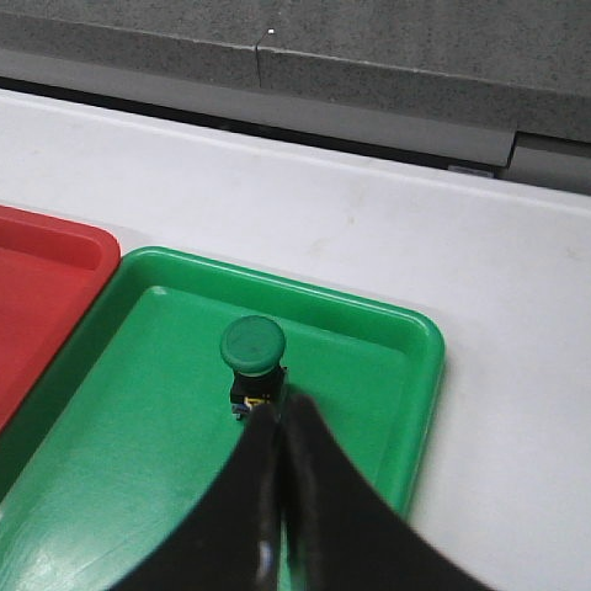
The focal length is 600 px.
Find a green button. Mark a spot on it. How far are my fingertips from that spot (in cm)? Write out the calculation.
Where the fingertips would meet: at (292, 447), depth ≈ 11.7 cm
Green button: at (254, 341), depth ≈ 34.5 cm
Ahead = object depth - fingertip depth = 34.5 - 11.7 = 22.8 cm
Right of the fingertips ≈ -1.6 cm
Down from the fingertips ≈ 0.3 cm
Straight-line distance = √(ahead² + right² + down²) = √(22.8² + (-1.6)² + 0.3²) = 22.9 cm
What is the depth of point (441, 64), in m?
0.483
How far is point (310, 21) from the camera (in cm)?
53.9
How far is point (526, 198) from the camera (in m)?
0.519
